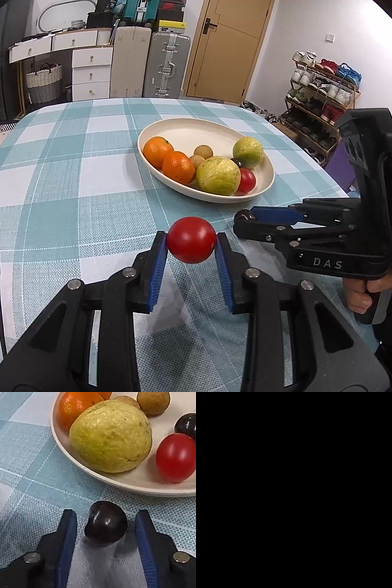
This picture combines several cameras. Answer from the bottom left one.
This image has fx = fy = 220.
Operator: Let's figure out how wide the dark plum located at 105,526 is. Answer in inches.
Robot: Approx. 1.0 in.
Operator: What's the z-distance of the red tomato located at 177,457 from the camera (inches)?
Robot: Approx. 5.0 in.
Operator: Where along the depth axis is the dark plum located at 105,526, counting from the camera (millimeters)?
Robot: Approx. 121 mm.
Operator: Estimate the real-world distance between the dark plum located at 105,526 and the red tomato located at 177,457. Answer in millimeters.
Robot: Approx. 60 mm.
